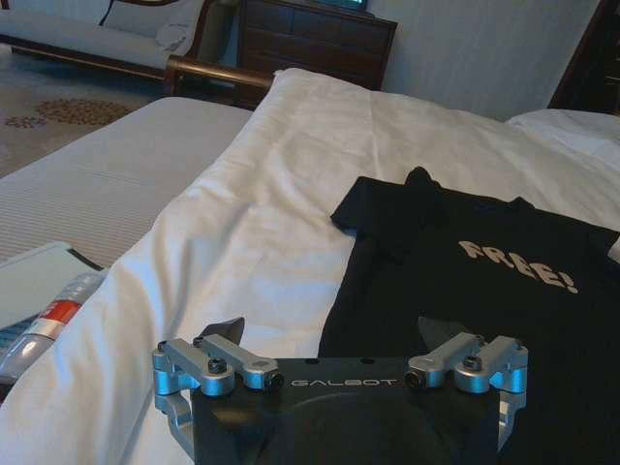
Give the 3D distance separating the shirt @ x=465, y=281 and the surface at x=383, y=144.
Measured point to point, the shirt @ x=465, y=281 and the surface at x=383, y=144 are 496 mm apart.
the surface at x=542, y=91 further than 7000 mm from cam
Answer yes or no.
No.
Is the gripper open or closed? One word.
Open
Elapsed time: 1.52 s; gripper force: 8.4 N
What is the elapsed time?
1.52 s
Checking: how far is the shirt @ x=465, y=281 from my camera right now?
From the viewpoint of this photo, the shirt @ x=465, y=281 is 459 mm away.
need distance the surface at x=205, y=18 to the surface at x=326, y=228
Measured point to point, the surface at x=205, y=18 and the surface at x=326, y=228 are 2682 mm apart.
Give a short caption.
A robot gripper faces a black T-shirt laid out on a white bed.
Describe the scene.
A black T-shirt with light lettering lies on a bed with white bedding, with a robot gripper in the foreground. A plastic bottle with a red label is at the left edge. A couch and a dark wooden dresser stand in the background.
